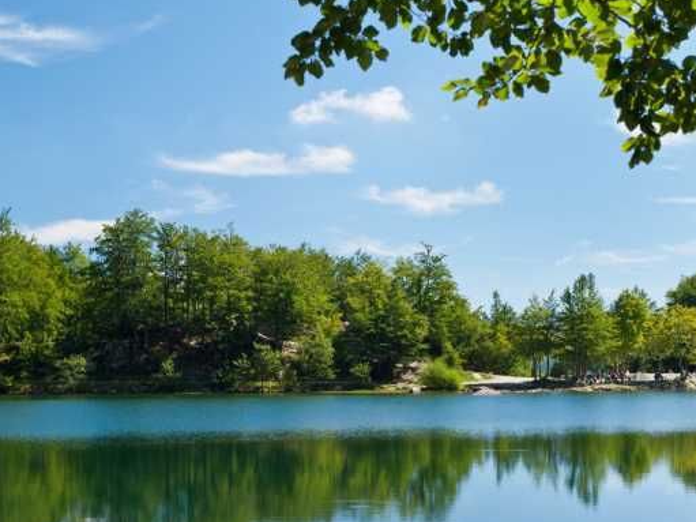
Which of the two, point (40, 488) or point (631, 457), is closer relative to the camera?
point (40, 488)

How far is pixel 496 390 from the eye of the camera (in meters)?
55.2

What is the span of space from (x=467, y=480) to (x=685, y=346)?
53487 millimetres

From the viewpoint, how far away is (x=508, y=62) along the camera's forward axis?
12.3 ft

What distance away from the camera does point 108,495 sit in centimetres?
1576

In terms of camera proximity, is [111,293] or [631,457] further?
[111,293]

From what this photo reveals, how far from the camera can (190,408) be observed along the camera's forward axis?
4014cm

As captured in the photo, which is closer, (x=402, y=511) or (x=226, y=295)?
(x=402, y=511)

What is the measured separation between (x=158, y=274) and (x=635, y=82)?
61.0m

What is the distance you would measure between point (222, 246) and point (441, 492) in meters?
49.2

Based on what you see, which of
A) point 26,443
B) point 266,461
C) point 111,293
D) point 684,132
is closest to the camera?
point 684,132

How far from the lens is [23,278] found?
58.0 metres

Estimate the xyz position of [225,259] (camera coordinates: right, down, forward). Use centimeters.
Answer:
(-881, -9, 6146)

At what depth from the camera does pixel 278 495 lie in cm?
1580

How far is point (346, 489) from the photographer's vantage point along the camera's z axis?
647 inches

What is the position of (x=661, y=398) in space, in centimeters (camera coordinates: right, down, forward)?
(1729, 767, 4878)

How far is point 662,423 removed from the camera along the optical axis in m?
32.0

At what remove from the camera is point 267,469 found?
62.8 feet

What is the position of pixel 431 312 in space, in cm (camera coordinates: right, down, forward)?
(596, 378, 6284)

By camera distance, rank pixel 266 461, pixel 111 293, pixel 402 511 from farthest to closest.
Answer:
pixel 111 293
pixel 266 461
pixel 402 511

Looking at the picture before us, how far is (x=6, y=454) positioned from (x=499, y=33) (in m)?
21.2

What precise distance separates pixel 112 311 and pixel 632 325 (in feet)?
119

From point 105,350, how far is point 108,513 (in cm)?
4808
